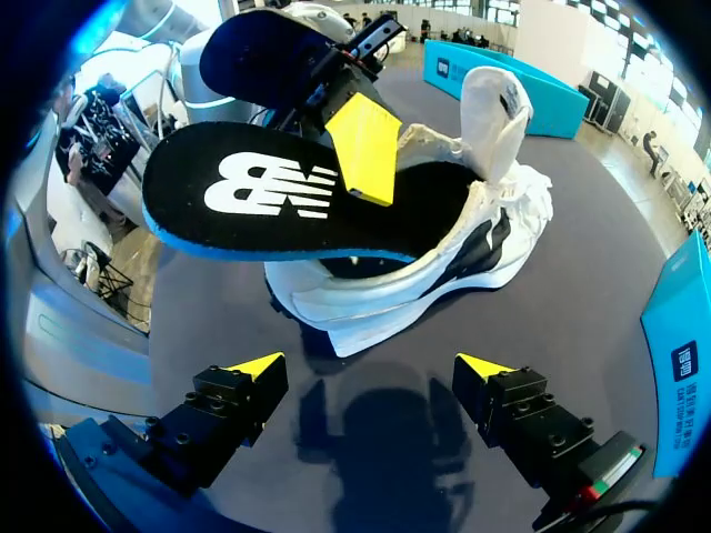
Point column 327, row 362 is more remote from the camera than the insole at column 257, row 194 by 0.12 m.
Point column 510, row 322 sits 0.18 m from the camera.
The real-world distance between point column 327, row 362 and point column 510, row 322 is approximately 0.17 m.
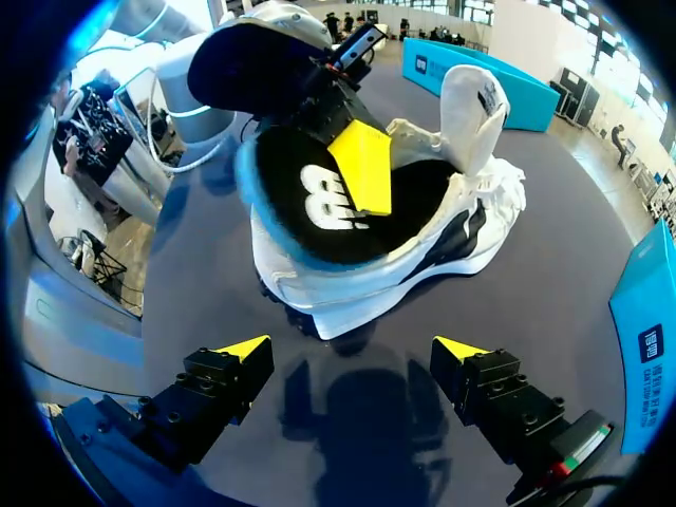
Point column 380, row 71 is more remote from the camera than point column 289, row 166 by 0.46 m.
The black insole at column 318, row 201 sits 0.08 m from the camera.
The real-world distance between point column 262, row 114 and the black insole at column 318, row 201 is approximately 0.10 m.
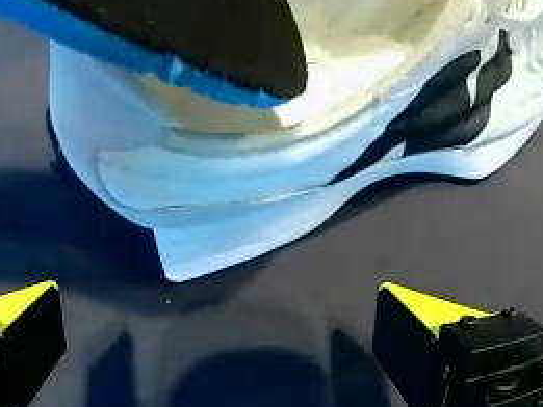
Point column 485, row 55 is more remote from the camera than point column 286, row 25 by 0.05 m.
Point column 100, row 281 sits 0.18 m from the camera.
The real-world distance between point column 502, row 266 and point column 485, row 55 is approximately 0.11 m.
